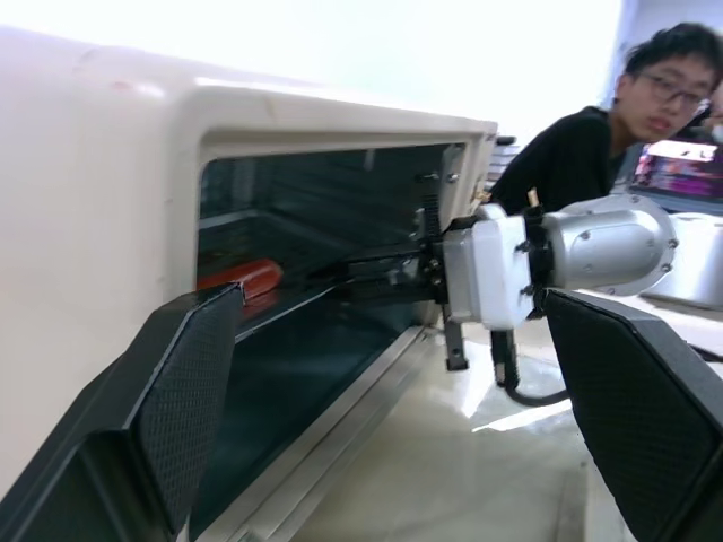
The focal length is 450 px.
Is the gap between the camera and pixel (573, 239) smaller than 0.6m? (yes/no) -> Yes
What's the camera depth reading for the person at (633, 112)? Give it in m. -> Around 0.97m
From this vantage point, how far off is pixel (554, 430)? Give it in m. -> Around 0.34m
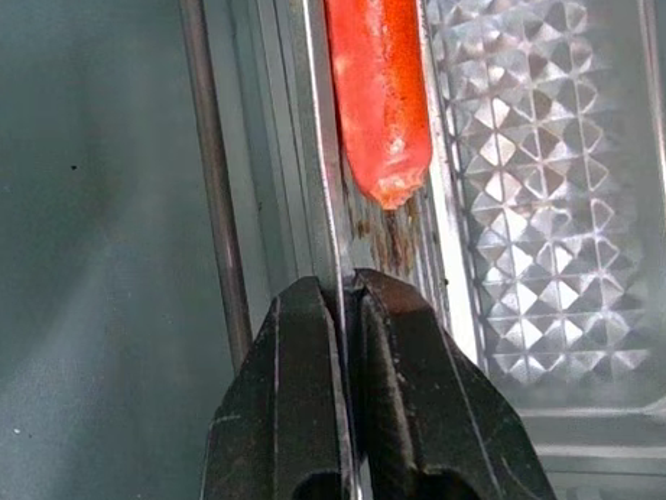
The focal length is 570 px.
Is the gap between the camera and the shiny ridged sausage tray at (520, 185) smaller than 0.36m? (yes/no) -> Yes
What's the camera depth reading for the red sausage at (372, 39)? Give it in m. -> Around 0.09m
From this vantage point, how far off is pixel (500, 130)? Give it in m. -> Around 0.23m
